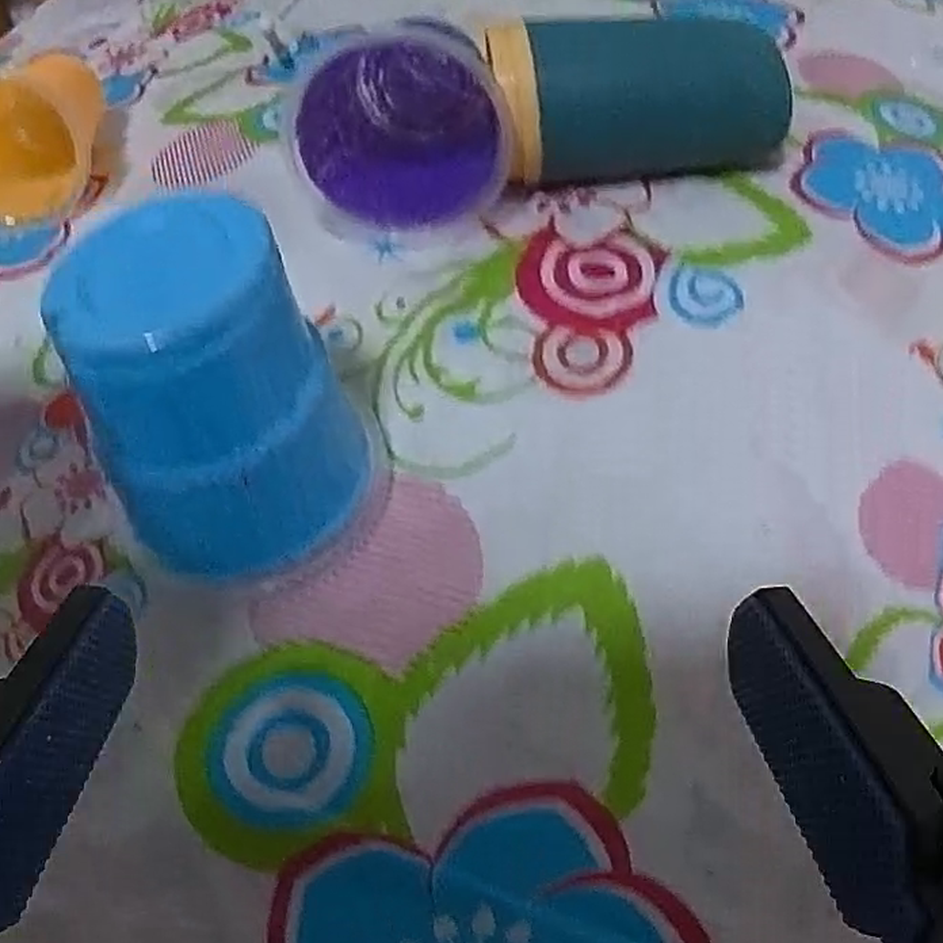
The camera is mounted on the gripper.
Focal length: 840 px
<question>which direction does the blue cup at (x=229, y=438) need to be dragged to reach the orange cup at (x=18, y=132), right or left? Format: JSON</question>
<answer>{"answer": "left"}</answer>
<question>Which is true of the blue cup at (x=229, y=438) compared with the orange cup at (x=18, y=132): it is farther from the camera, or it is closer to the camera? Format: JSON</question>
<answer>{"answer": "closer"}</answer>
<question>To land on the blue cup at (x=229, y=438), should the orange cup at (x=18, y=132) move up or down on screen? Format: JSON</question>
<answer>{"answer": "down"}</answer>
